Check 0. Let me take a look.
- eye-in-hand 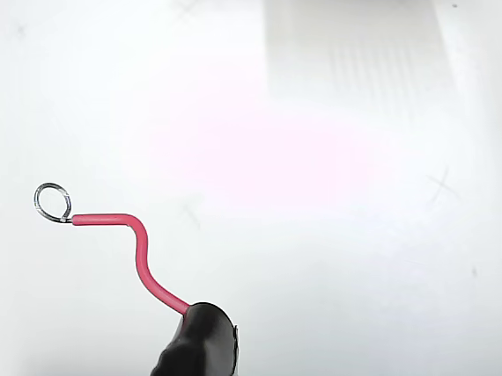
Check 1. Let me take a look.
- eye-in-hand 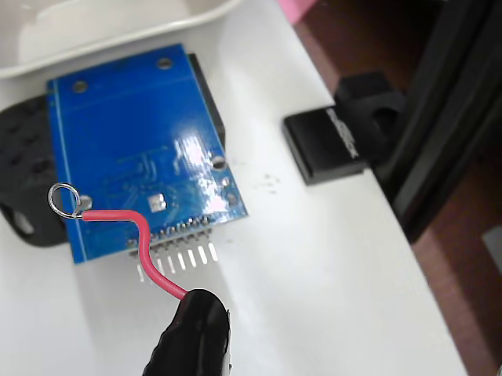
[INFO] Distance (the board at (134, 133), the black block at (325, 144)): 126 millimeters.
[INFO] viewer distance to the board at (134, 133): 259 millimeters.
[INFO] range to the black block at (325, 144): 333 millimeters.
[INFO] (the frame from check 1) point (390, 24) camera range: 849 millimeters.
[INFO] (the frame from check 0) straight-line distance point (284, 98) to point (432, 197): 79 millimeters.
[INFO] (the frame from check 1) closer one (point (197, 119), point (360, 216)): Point (197, 119).
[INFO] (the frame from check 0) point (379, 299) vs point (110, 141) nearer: Point (379, 299).
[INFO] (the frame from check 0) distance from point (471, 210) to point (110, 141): 160 millimeters.
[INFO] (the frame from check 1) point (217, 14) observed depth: 289 millimeters.
